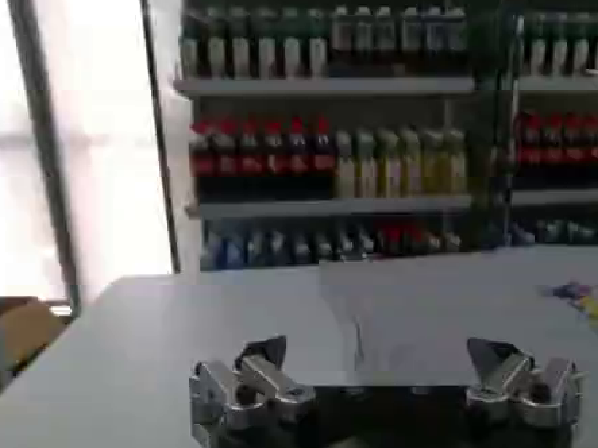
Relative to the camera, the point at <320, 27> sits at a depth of 1.32m.
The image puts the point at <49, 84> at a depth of 1.93m.
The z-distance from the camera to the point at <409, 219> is 1.57m.
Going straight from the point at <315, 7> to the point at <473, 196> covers 0.84m.
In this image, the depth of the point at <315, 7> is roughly 1.55m.
